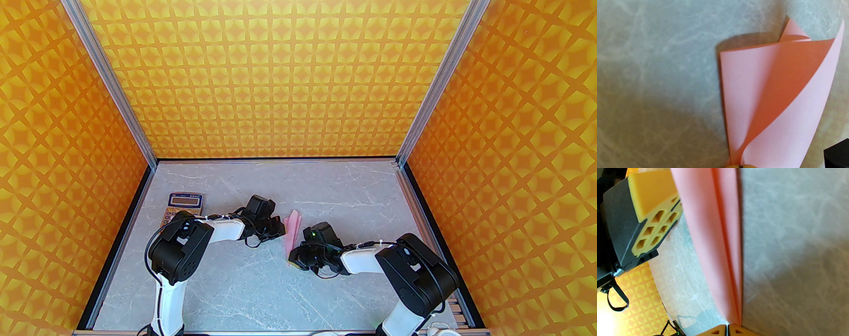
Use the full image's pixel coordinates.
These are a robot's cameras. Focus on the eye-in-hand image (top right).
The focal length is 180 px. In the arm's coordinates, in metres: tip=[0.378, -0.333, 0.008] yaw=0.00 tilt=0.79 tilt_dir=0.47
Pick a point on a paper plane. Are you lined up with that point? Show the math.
Paper plane: at (792, 129)
Where the gripper would land if lowered straight down: (725, 163)
Error right in the image ≈ 0.033 m
Error up in the image ≈ 0.017 m
Image right, in the arm's axes = (cos(yaw), sin(yaw)) = (cos(0.00), sin(0.00)) = (1.000, 0.000)
Image up, in the arm's axes = (-sin(yaw), cos(yaw)) = (0.000, 1.000)
Move = error right · image right + error up · image up = 0.033 · (1.000, 0.000) + 0.017 · (0.000, 1.000) = (0.033, 0.017) m
Target = tip + move = (0.378, -0.333) + (0.033, 0.017) = (0.411, -0.316) m
Length of the move = √(0.033² + 0.017²) = 0.037 m
Lined up (within 0.02 m)? 0.037 ≥ 0.02, so no
